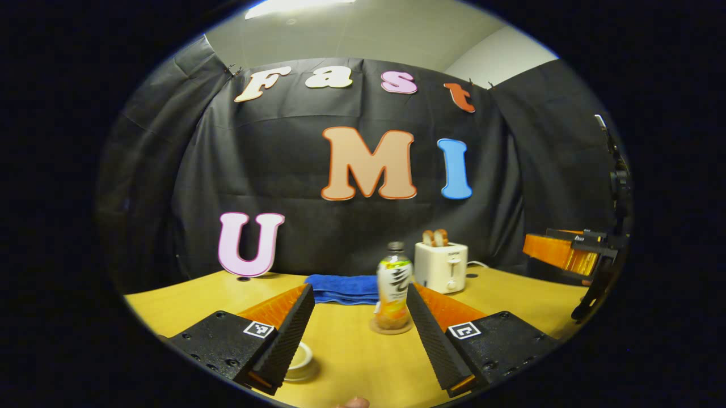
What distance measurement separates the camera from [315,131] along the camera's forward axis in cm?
69.4

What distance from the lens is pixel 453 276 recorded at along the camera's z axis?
18.00 inches

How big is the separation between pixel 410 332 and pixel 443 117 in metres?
1.01

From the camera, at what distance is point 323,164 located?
0.70 m

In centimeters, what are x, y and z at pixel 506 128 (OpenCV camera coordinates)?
(91.5, -57.6, 79.0)

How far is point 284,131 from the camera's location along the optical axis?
2.241ft

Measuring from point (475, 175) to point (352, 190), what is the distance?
62.1 cm

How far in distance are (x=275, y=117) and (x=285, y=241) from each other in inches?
25.36

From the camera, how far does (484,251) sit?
0.76 metres

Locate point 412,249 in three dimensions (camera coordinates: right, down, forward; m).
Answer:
(0.210, 0.206, 0.745)

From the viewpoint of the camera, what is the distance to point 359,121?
725mm

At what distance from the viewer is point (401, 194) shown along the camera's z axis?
28.95 inches

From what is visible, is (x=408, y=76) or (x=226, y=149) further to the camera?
(x=408, y=76)

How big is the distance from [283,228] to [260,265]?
0.20 m

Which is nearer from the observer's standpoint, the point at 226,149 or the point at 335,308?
the point at 335,308

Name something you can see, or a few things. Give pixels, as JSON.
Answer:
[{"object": "water bottle", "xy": [393, 289]}, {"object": "counter", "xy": [351, 357]}]

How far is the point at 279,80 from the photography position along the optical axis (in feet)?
2.28

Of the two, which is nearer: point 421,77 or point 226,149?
point 226,149
